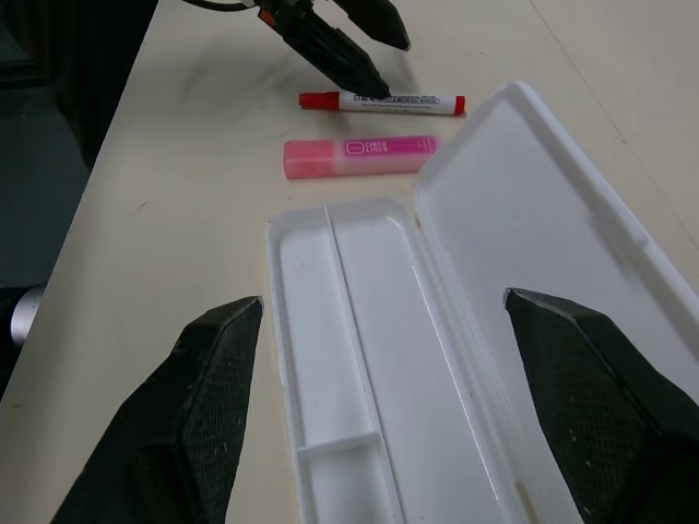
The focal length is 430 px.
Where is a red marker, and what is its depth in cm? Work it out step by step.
Position in the image: (333, 100)
Edges: (299, 100), (465, 105)
Apparent size = sqrt((465 - 299)**2 + (105 - 100)**2) = 166 px
Actual size ~ 12.8 cm
Depth = focal length * actual size / apparent size = 430 * 12.8 / 166 = 33.2 cm
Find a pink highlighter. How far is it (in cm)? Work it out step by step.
Position in the image: (309, 158)
Edges: (361, 139), (362, 174)
Apparent size = sqrt((362 - 361)**2 + (174 - 139)**2) = 35 px
Actual size ~ 2.5 cm
Depth = focal length * actual size / apparent size = 430 * 2.5 / 35 = 30.7 cm
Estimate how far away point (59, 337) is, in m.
0.233
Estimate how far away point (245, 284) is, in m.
0.249
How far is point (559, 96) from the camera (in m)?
0.350
